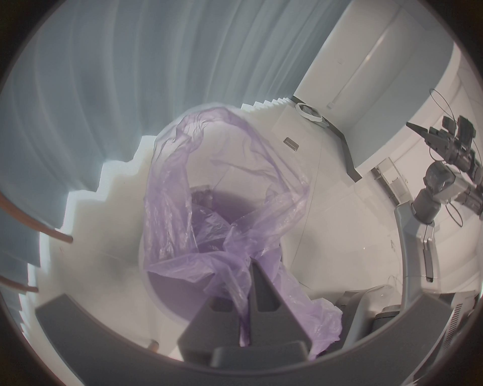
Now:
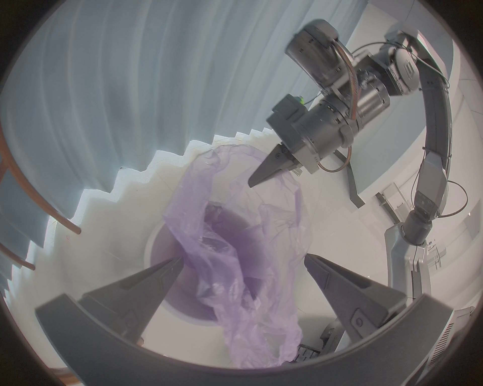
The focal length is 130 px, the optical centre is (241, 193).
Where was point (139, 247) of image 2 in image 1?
[138, 245]
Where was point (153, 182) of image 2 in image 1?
[141, 171]
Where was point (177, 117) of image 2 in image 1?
[160, 95]
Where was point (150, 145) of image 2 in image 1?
[134, 131]
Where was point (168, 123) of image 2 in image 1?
[151, 104]
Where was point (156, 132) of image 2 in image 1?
[138, 115]
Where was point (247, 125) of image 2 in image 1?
[238, 99]
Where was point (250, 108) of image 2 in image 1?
[240, 80]
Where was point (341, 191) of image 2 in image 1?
[338, 165]
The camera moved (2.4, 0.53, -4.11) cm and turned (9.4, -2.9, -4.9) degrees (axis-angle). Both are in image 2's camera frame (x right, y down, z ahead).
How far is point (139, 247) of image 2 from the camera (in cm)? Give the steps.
In image 1: (138, 245)
Lens distortion: too large to triangulate
Depth ~ 34.9 cm
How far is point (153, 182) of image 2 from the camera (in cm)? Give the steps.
In image 1: (141, 171)
Lens distortion: too large to triangulate
Depth ~ 51.0 cm
